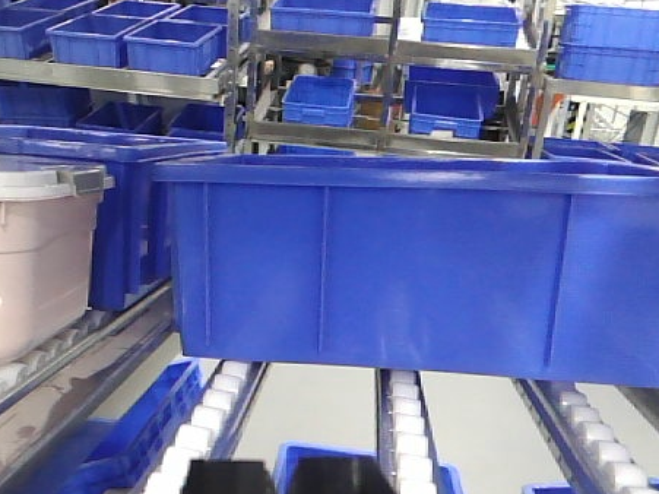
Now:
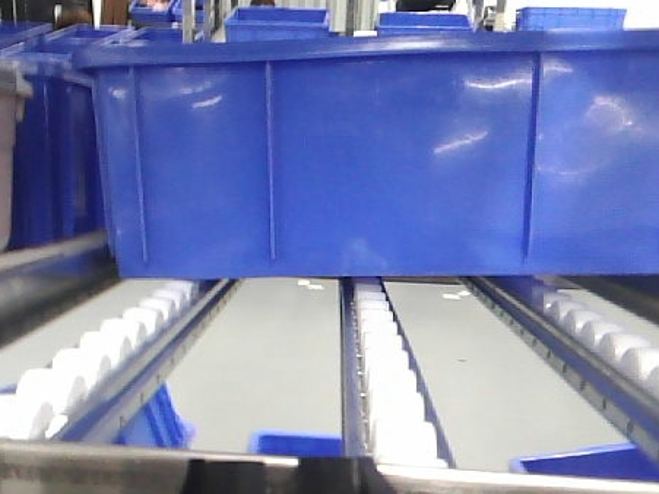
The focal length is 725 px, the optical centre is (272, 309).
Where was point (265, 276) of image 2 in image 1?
[312, 362]
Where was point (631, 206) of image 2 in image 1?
[645, 330]
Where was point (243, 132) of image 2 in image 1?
[300, 241]
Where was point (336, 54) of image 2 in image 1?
[388, 183]
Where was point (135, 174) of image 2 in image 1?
[202, 270]
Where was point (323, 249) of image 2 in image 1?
[365, 344]
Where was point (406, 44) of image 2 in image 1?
[452, 179]
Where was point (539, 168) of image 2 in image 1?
[564, 291]
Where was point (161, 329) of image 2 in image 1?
[222, 426]
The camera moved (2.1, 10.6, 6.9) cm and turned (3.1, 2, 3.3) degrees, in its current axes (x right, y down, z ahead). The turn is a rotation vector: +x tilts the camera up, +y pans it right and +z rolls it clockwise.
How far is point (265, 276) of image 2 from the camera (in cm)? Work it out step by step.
In image 1: (312, 362)
Lens distortion: small
With the camera's turn undone = (312, 362) rotated by (-3.1, -2, -3.3) degrees = (291, 400)
Disparity in y = 400 - 276 = 124 px
Pixels from centre = 400 - 309 = 91 px
Depth = (focal length * move down - pixels from centre * move ahead) / disparity = (725 * 10.6 - 91 * 6.9) / 124 = (7685 - 627.9) / 124 = 7057.1 / 124 = 56.9 cm
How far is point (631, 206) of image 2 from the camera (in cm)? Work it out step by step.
In image 1: (645, 330)
Lens distortion: small
With the camera's turn undone = (645, 330) rotated by (-3.1, -2, -3.3) degrees = (616, 348)
Disparity in y = 348 - 206 = 142 px
Pixels from centre = 348 - 309 = 39 px
Depth = (focal length * move down - pixels from centre * move ahead) / disparity = (725 * 10.6 - 39 * 6.9) / 142 = (7685 - 269.1) / 142 = 7415.9 / 142 = 52.2 cm
